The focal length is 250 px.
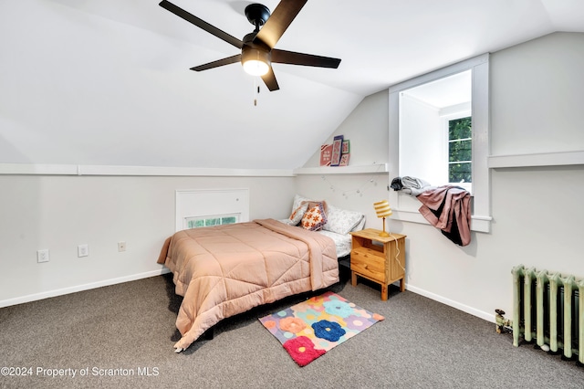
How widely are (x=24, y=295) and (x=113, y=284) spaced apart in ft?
2.38

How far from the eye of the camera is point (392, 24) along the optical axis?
1.74m

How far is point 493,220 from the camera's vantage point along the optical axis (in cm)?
216

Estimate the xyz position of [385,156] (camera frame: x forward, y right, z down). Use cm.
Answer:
(300, 111, -45)

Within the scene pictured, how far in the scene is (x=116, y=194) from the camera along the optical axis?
2.94 meters

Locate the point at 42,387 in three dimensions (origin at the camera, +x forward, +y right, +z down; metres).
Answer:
(1.49, -1.47, 1.13)

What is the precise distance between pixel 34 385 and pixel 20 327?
35.8 inches

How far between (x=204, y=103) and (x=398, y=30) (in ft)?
6.27

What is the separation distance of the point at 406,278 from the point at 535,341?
108 cm

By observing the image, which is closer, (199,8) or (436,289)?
(199,8)

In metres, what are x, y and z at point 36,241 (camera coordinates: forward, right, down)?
(2.55, -2.57, 0.47)

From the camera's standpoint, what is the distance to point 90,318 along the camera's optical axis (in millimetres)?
2211

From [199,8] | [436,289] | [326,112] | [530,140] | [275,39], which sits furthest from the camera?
[326,112]

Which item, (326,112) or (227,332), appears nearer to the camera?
(227,332)

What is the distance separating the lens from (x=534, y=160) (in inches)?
74.2

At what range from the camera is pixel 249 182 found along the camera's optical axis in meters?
3.96

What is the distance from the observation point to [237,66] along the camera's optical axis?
239 cm

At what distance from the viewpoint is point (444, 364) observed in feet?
5.51

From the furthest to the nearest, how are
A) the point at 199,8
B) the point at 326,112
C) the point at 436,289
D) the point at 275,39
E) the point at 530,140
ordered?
the point at 326,112 > the point at 436,289 > the point at 530,140 > the point at 199,8 > the point at 275,39

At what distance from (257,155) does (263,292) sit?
213cm

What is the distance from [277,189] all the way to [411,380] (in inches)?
123

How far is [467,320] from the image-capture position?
86.0 inches

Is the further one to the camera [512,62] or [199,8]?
[512,62]
